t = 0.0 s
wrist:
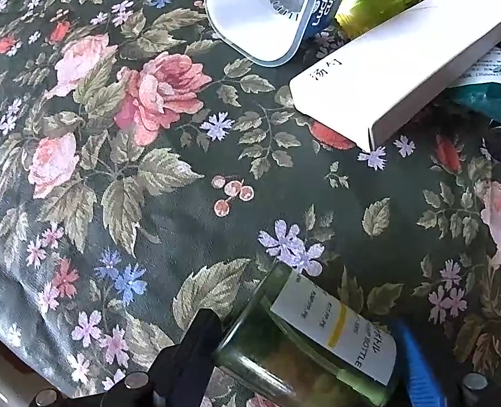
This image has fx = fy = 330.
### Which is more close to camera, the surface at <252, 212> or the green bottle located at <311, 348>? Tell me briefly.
I'd say the green bottle located at <311, 348>.

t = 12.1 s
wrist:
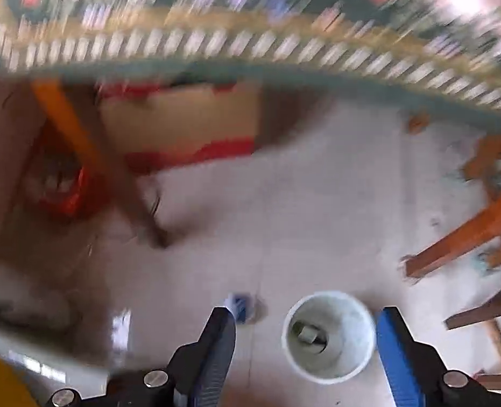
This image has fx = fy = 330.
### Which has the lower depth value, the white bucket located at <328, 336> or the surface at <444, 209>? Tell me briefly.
Going with the white bucket located at <328, 336>.

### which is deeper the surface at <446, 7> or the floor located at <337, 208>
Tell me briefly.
The floor located at <337, 208>, I'd say.

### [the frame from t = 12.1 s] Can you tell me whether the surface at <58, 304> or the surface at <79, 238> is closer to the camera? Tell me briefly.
It looks like the surface at <58, 304> is nearer.

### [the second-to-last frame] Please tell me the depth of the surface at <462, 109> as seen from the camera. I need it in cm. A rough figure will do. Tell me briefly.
Estimated at 15 cm.

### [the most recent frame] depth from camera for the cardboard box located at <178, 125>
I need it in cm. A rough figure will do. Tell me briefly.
I'd estimate 77 cm.

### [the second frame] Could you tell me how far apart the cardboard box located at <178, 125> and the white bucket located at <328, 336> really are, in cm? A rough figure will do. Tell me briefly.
It comes to 60 cm.

